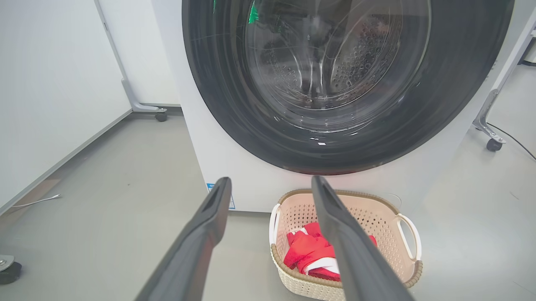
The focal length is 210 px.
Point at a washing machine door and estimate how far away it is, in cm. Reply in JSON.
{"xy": [235, 105], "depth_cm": 37.1}
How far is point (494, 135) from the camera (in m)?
0.847
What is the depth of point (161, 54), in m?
0.958
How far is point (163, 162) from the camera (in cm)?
80.2
